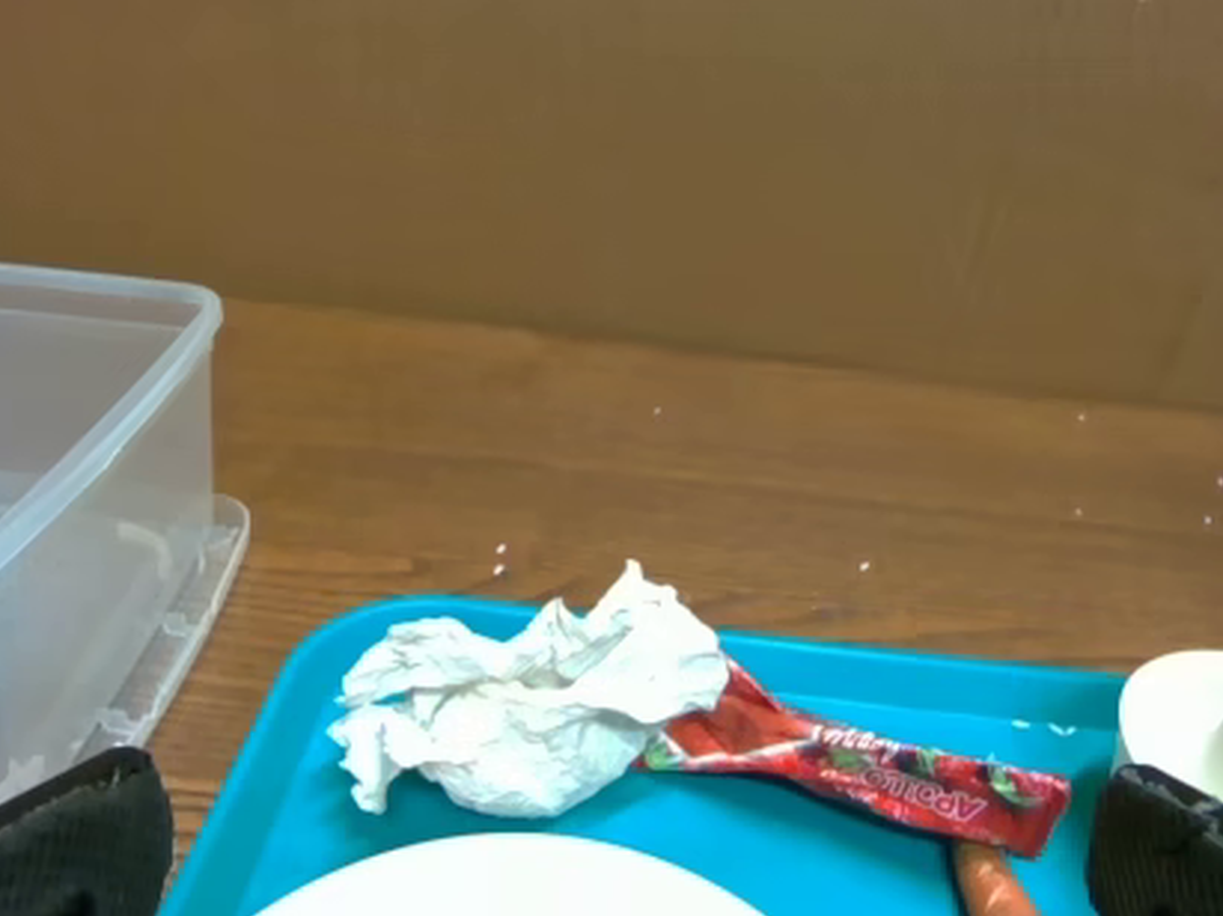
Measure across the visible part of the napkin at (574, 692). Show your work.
True size ≈ 11.1 cm
Opposite edges: (343, 755), (719, 654)
Size in the image = √((719 - 343)² + (755 - 654)²) = 389 px
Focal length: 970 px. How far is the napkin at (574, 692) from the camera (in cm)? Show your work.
Depth = focal length · true size / size in the image = 970 · 11.1 / 389 = 27.7 cm
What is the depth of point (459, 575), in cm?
39.3
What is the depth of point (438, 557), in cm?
40.3
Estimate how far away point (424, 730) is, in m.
0.276
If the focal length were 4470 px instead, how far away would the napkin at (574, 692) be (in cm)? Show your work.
Depth = focal length · true size / size in the image = 4470 · 11.1 / 389 = 127.6 cm
